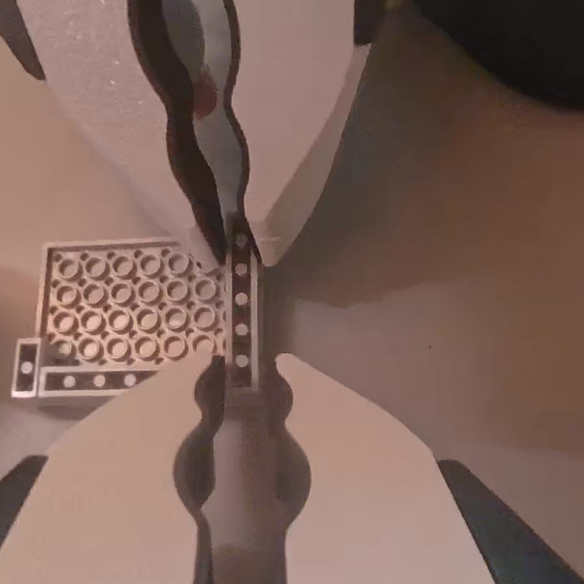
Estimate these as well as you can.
How far off is point (144, 483) from point (413, 474) (centimetres)?

It's about 4.1 cm.

Would point (450, 495) be farther from the viewpoint than point (533, 176)?

No

Measure how far point (445, 278) and point (533, 176) are from each other. Use centimetres.

I'd say 3.8 cm.

If I drew a straight line from point (136, 468) to point (450, 495), how long would it be (centimetres)?

Roughly 4.8 cm in a straight line.

From the camera, how far is point (144, 483) (centimetres)?

Maybe 8.4 cm.

Would point (445, 278) be farther from the viewpoint than point (413, 474)?

Yes

depth of point (37, 511)
Use centimetres.

It's about 7.7 cm away.

Depth estimate for point (136, 468), please. Use centimetres.

It's about 8.7 cm away.

